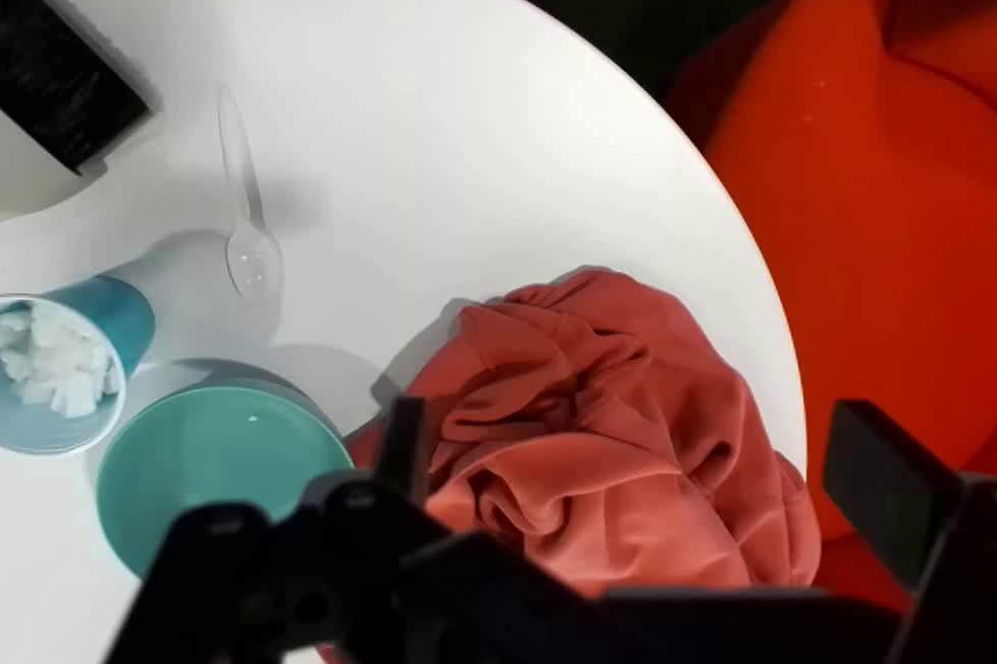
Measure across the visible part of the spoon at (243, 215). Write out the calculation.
True size ≈ 13.5 cm
Edges: (219, 103), (263, 301)
Size in pixels = √((263 - 219)² + (301 - 103)²) = 203 px
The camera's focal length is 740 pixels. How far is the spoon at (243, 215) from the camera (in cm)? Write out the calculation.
Distance = focal length × true size / size in pixels = 740 × 13.5 / 203 = 49.2 cm
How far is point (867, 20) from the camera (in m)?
0.742
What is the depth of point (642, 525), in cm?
48.7
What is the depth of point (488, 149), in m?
0.516
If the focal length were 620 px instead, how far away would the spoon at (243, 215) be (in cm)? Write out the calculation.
Distance = focal length × true size / size in pixels = 620 × 13.5 / 203 = 41.2 cm
